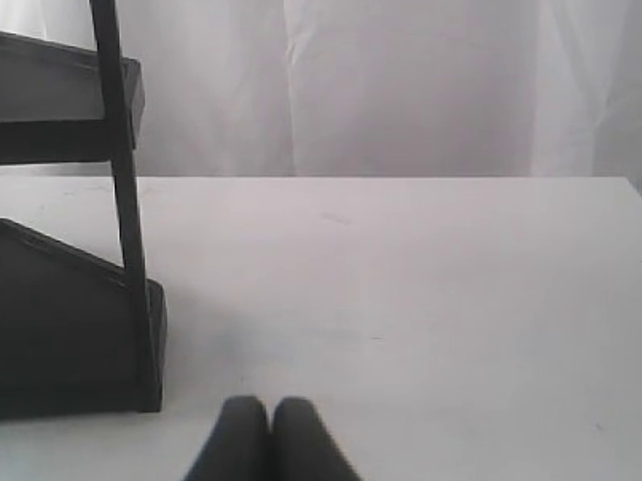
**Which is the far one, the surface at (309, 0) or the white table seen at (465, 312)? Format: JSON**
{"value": "surface at (309, 0)"}

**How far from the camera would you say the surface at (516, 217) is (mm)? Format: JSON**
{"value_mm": 676}

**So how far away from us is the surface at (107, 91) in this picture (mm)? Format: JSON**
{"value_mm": 344}

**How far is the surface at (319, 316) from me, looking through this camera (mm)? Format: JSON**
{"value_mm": 539}

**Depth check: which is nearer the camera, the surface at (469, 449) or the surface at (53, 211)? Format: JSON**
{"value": "surface at (469, 449)"}

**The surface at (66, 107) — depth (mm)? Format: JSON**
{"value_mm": 391}

